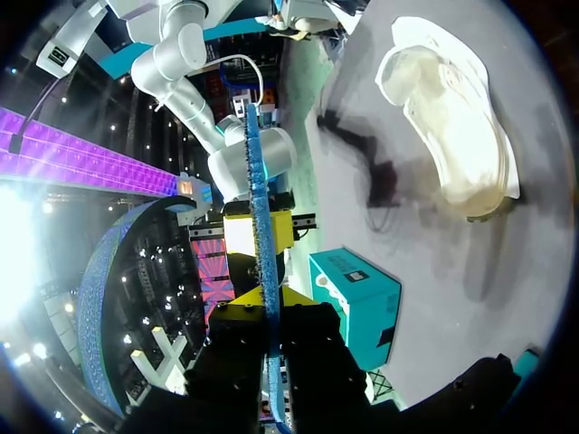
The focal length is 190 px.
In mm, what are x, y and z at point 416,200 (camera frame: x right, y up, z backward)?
(246, 30, -291)

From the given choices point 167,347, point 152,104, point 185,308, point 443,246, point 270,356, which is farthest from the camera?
point 185,308

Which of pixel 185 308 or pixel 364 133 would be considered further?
pixel 185 308

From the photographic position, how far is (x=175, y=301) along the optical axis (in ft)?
17.069

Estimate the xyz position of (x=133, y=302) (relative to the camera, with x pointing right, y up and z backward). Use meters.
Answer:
(-3.960, -2.272, -3.516)

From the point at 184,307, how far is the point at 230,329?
719.5 centimetres

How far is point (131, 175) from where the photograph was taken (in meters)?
3.677

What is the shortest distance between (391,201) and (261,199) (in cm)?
38.2

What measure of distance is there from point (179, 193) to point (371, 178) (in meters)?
6.618

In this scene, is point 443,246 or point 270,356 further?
point 443,246

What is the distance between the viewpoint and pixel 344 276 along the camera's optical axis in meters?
0.472

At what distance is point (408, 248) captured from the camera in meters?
0.330

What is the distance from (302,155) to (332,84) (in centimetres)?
344.4

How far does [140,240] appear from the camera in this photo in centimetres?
431.0

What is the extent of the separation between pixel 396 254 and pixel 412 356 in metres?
0.266

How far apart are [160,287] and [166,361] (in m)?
2.387

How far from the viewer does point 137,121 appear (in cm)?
401.9

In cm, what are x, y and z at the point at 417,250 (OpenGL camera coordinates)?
(26.1, -6.7, -30.2)

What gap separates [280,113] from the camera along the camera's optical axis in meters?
4.777

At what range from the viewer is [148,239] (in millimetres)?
4654

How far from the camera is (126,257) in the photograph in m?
3.653

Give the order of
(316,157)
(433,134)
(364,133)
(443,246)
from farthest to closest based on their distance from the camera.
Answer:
(316,157), (364,133), (443,246), (433,134)

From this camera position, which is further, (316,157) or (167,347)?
(167,347)
